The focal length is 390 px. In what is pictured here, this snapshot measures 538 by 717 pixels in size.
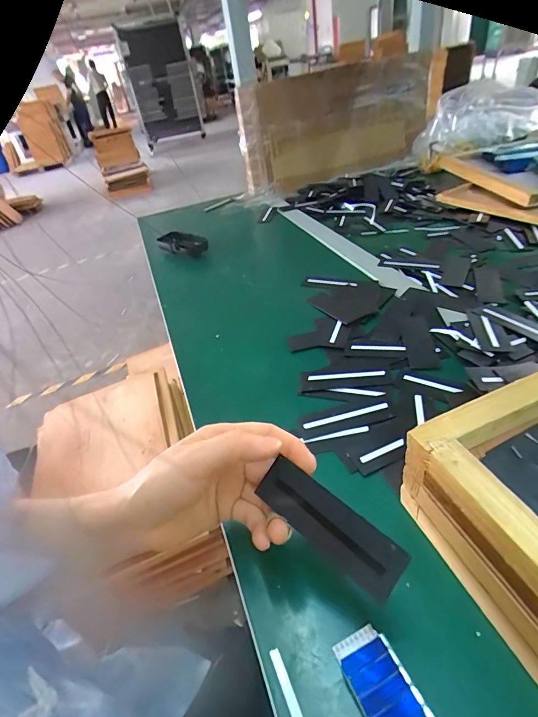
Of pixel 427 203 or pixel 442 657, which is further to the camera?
pixel 427 203

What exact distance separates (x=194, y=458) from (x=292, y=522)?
0.070 m

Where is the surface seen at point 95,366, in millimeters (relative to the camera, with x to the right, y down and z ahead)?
(-890, 41, 2003)

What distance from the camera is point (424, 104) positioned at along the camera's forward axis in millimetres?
1044

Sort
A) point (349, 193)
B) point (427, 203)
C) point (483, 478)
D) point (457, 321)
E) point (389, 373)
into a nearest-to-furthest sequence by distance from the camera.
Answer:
point (483, 478) → point (389, 373) → point (457, 321) → point (427, 203) → point (349, 193)

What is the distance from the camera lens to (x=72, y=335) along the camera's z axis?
2086 millimetres

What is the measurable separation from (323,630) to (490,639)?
0.094 metres

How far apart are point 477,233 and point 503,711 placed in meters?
0.668

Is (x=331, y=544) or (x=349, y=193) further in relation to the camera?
(x=349, y=193)

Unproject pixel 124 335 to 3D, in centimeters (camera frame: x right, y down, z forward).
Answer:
(-79.3, -12.8, 213.9)

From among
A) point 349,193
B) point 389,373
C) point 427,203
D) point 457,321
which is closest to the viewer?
point 389,373

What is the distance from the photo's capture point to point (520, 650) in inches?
8.27

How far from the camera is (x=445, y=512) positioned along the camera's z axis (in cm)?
23.5

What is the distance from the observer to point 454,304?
491 millimetres

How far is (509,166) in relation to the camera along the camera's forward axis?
80.8 cm

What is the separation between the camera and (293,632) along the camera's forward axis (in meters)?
0.239

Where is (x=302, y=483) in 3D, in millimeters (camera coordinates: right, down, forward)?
(21, 77, 239)

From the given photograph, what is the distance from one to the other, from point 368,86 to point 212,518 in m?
1.197

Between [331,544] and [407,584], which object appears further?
[407,584]

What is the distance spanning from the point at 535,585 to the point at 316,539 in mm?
106

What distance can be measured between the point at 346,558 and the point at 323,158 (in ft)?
3.825

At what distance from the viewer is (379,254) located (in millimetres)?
649

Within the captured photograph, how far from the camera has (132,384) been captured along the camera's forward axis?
110.6cm
